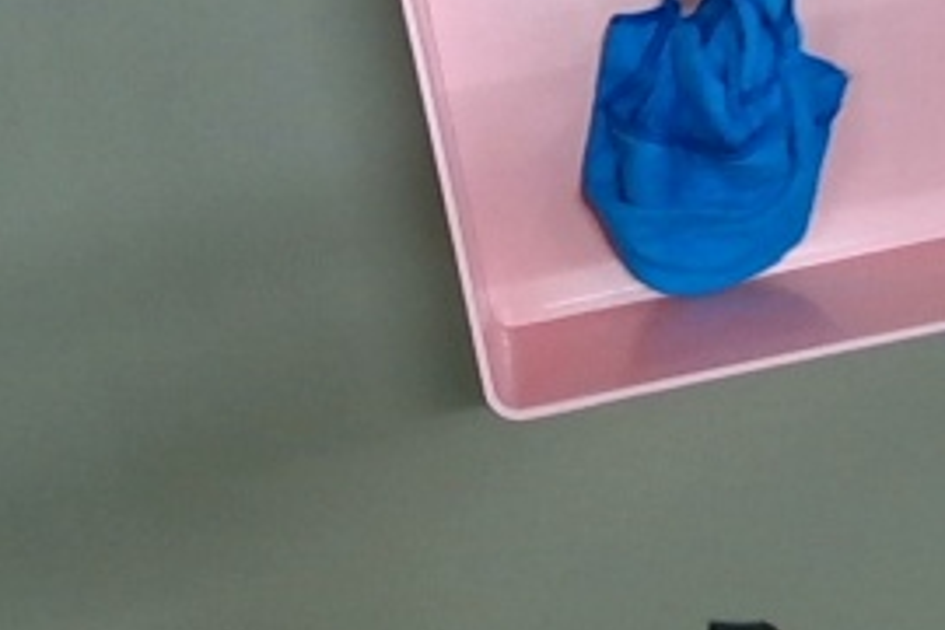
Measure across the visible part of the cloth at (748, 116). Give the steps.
Actual size: about 10.9 cm
Edge pixels: (595, 103), (832, 124)
Apparent size = sqrt((832 - 595)^2 + (124 - 103)^2) = 238 px
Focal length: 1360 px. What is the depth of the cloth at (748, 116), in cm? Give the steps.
Distance from the camera = focal length * actual size / apparent size = 1360 * 10.9 / 238 = 62.3 cm
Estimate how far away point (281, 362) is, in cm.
65.5
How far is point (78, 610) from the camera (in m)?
0.676
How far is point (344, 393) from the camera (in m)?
0.657
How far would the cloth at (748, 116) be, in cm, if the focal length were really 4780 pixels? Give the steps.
Distance from the camera = focal length * actual size / apparent size = 4780 * 10.9 / 238 = 218.9 cm
